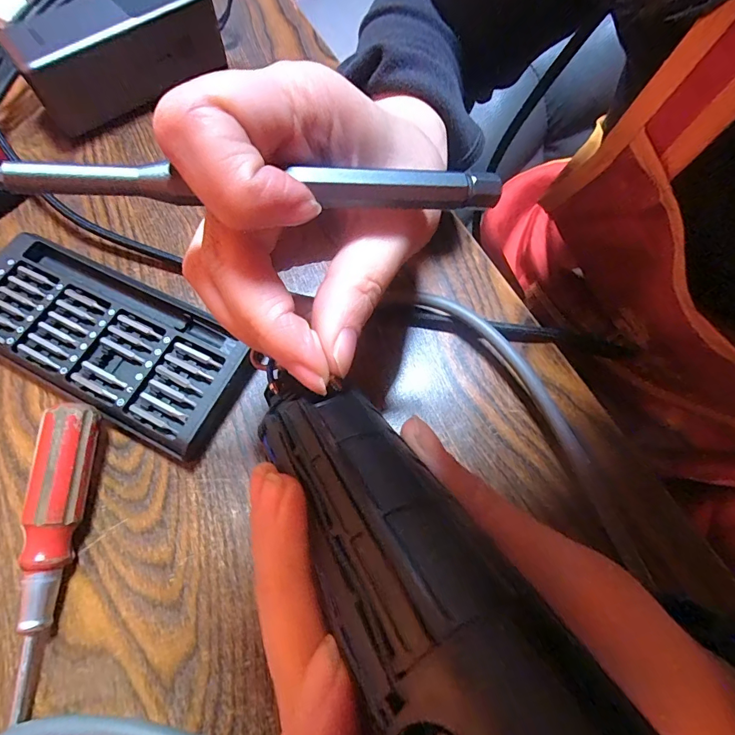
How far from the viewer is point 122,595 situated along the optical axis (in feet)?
0.551

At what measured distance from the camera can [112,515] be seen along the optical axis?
179 mm

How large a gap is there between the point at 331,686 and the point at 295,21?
0.416 meters

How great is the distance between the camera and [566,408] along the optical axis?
0.681ft

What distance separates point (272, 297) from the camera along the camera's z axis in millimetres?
104

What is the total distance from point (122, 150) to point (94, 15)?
0.097 metres

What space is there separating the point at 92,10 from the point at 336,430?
34.6 centimetres

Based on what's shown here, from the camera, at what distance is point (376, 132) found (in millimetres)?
117

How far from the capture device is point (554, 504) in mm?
192

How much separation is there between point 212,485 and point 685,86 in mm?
247

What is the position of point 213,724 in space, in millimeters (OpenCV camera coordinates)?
(-56, 127, 155)

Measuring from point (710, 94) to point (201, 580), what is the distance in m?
0.268

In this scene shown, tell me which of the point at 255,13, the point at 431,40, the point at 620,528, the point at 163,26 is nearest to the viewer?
the point at 620,528

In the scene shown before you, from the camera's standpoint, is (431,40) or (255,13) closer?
(431,40)

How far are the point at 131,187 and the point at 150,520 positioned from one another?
0.144 meters

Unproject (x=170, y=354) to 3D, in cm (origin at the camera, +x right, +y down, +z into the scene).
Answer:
(-9.5, -0.7, 19.4)

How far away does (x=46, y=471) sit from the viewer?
0.160m

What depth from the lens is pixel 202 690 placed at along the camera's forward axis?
15.8 centimetres

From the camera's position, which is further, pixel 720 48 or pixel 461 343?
pixel 461 343

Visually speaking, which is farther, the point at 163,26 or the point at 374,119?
the point at 163,26

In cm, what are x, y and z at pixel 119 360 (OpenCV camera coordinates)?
(-12.1, -0.4, 19.5)

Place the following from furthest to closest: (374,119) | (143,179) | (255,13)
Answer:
(255,13)
(374,119)
(143,179)

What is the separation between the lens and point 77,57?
0.229 m
